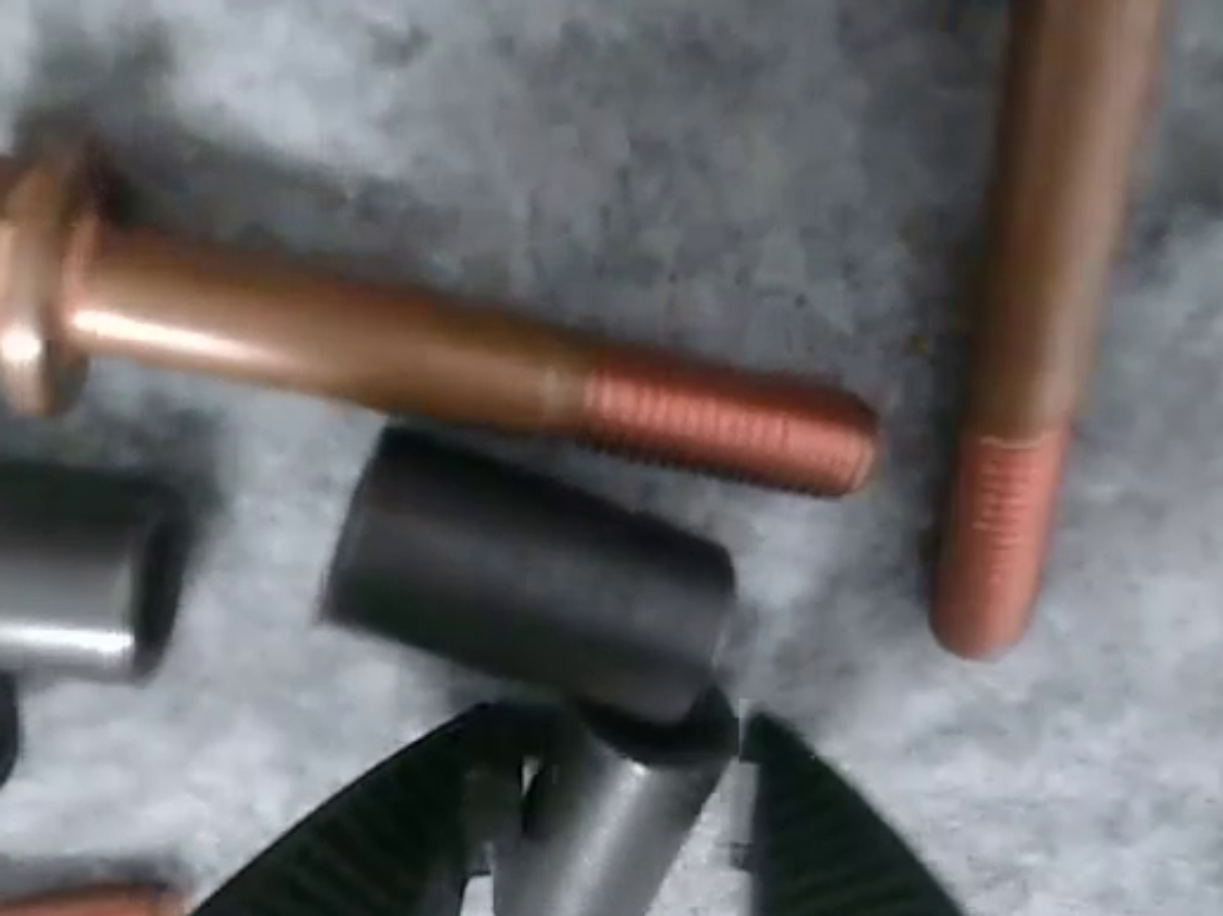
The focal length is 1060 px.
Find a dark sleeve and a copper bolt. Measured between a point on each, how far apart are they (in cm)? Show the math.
Dark sleeve: pixel (593, 846), depth ≈ 10.7 cm
Copper bolt: pixel (378, 331), depth ≈ 8.1 cm
Difference in the image plane ≈ 4.9 cm
Depth difference = 10.7 − 8.1 = 2.6 cm
Straight-line distance = √(difference in the image plane² + depth difference²) = √(4.9² + 2.6²) = 5.5 cm
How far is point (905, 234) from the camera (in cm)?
8.8
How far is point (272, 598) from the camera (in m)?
0.107
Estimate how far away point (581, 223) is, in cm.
8.7
